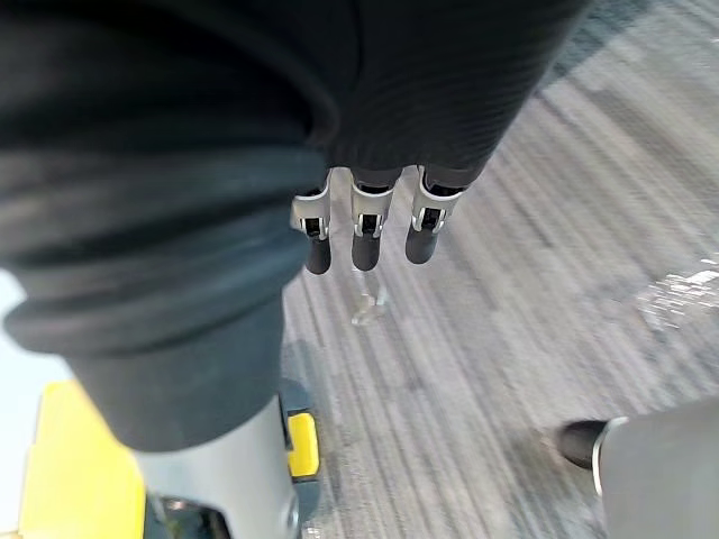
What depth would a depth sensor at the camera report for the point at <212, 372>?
Looks like 6.1 centimetres.
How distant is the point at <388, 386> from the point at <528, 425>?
My estimate is 24.6 centimetres.
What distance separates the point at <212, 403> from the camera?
It's about 6.3 centimetres away.
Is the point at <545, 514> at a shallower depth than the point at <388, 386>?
yes
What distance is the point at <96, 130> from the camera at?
It's roughly 4.1 centimetres from the lens.
